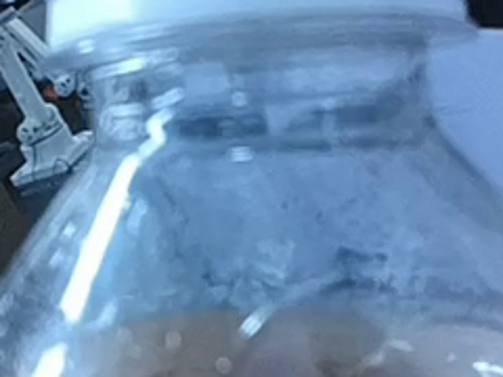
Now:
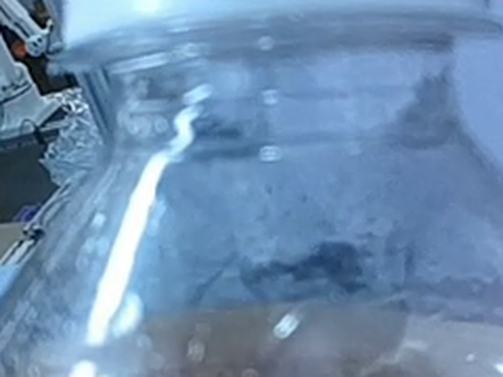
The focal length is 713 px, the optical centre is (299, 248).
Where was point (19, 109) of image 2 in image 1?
[52, 149]
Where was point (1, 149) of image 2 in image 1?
[35, 189]
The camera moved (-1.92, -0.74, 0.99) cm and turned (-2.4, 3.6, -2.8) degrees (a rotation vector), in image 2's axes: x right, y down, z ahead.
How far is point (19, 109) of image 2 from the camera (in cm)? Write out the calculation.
In image 1: (52, 149)
Lens distortion: too large to triangulate
Depth by eye ≈ 130.2 cm
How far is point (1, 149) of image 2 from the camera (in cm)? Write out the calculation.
In image 1: (35, 189)
Lens distortion: too large to triangulate
Depth by eye ≈ 133.3 cm
